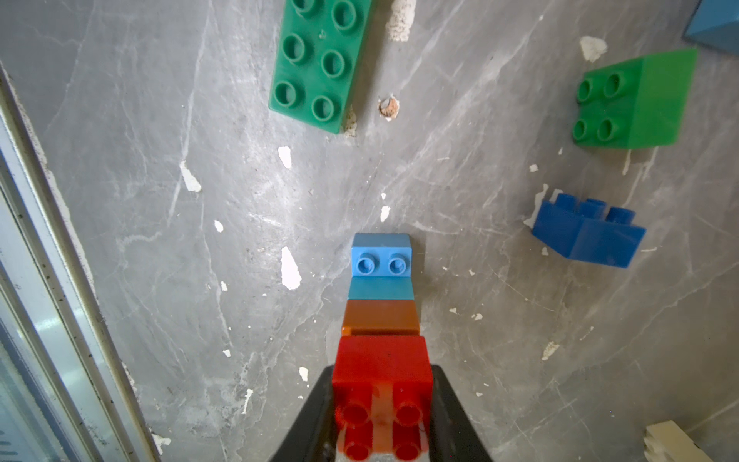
The red brick at pixel column 382, row 367 or the light blue base brick at pixel column 382, row 260, farther from camera?
Answer: the light blue base brick
Of the point at column 451, row 272 and the point at column 526, row 141, which is a longer way from the camera?
Answer: the point at column 451, row 272
which of the grey desk at pixel column 199, row 240 and the point at column 555, row 72 does the camera see from farther away
Answer: the grey desk at pixel column 199, row 240
